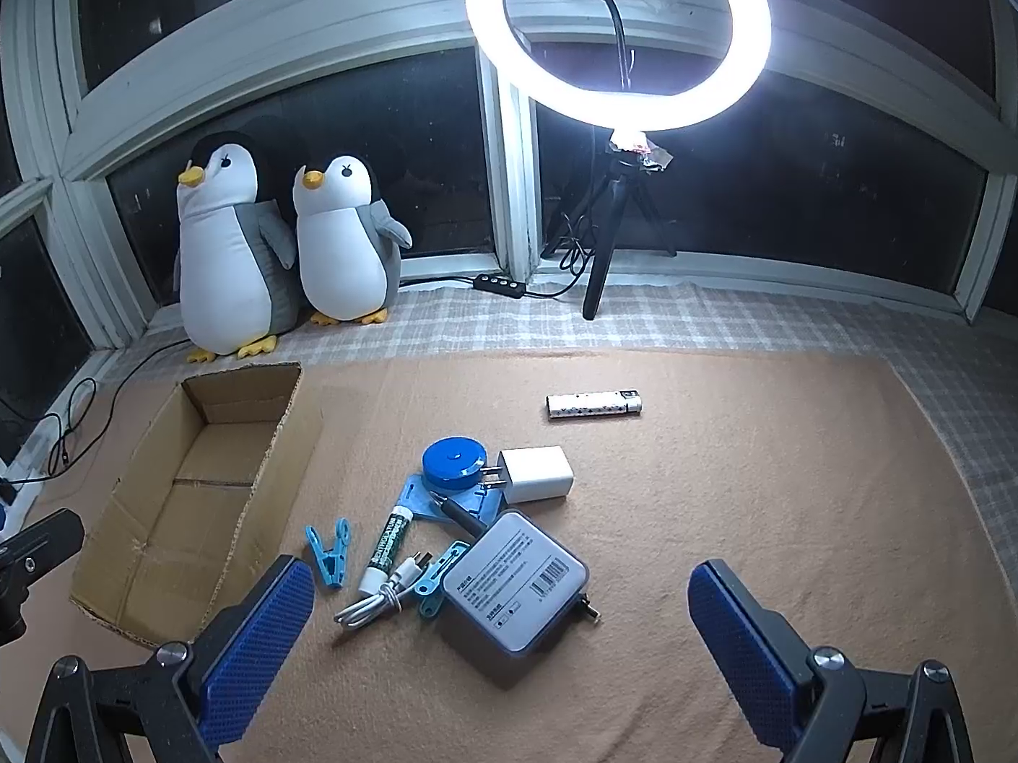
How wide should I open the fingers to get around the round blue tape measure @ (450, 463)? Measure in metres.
0.048 metres
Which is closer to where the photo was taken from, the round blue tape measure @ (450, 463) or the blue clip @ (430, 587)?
the blue clip
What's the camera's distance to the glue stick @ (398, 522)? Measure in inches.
11.9 inches
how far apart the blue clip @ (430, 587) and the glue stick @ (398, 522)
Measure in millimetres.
64 millimetres
